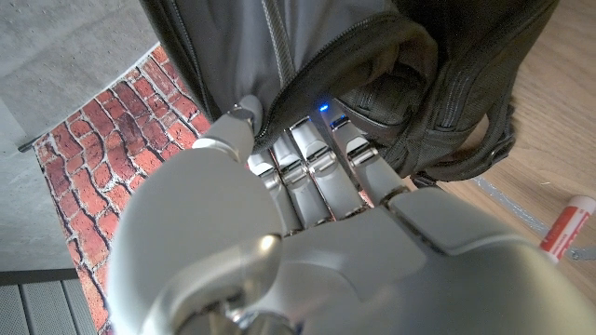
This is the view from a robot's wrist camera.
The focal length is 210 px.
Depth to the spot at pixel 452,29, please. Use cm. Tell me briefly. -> Estimated at 14.2 centimetres.
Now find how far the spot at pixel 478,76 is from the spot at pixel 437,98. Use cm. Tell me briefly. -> The distance is about 2.8 centimetres.
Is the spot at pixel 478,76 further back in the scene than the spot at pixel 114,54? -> no
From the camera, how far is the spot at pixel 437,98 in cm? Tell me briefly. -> It's 17.6 centimetres away.
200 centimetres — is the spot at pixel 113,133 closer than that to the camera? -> yes
